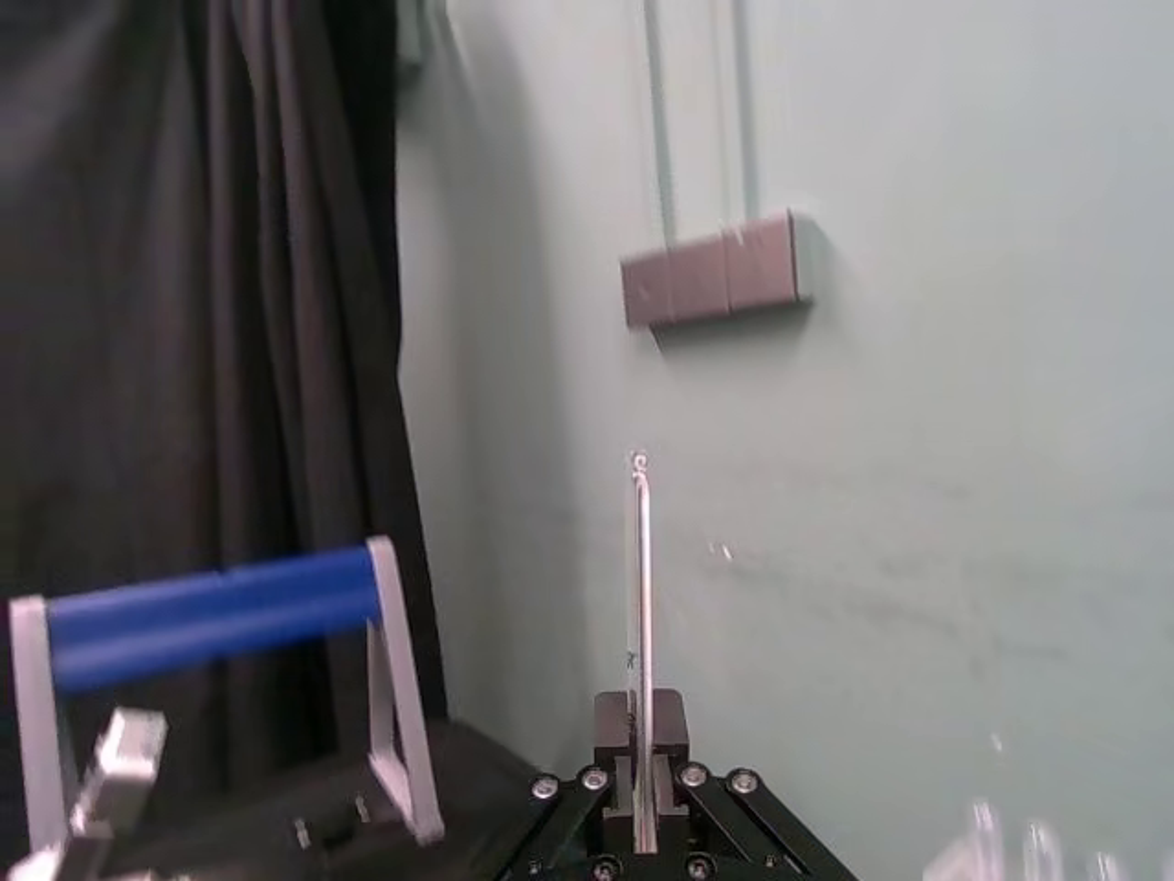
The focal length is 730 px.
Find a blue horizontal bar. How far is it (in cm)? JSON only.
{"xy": [140, 632], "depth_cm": 59.4}
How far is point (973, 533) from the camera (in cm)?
66.1
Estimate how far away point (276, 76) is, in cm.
104.5
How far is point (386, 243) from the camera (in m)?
1.20
